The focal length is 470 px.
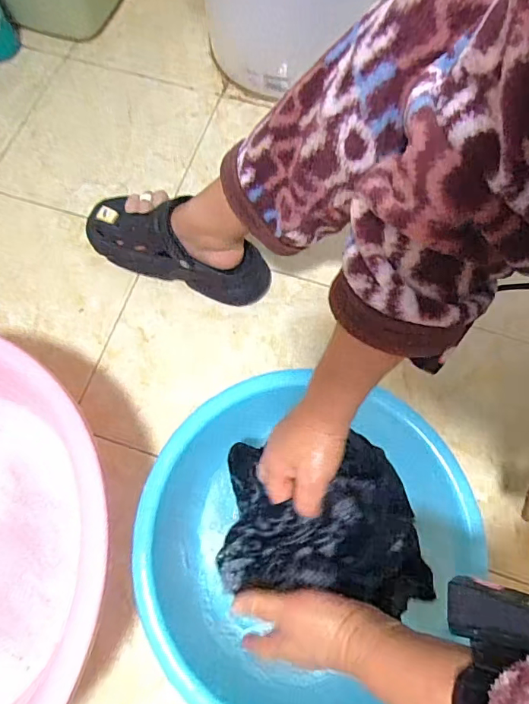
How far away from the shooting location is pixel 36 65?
0.88 m

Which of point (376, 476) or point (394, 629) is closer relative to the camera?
point (394, 629)

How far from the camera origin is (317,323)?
69.6 centimetres

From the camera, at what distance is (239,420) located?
0.56 metres

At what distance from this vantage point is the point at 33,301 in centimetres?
69.9

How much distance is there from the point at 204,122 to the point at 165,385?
48.5cm

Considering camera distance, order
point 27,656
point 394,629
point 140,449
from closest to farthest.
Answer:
point 394,629 → point 27,656 → point 140,449

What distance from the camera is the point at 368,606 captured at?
392mm

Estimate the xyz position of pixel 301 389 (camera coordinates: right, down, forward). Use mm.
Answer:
(42, 41, 550)

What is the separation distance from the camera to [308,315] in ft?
2.29

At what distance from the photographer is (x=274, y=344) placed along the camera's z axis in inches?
26.92

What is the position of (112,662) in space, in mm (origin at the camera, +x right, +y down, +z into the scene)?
(-174, 351, 555)

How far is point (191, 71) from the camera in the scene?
884mm

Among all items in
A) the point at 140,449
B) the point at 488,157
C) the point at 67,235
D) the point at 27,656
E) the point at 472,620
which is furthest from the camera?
the point at 67,235

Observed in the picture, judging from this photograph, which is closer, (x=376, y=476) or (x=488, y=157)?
(x=488, y=157)

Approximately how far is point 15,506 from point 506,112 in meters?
0.61

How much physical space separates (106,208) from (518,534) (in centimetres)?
68.9

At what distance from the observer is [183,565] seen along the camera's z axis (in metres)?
0.54

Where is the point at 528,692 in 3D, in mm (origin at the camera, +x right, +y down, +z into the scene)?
(141, 181, 264)

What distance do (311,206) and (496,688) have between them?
15.63 inches

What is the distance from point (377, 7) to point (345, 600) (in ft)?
1.52

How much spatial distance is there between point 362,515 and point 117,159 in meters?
0.69
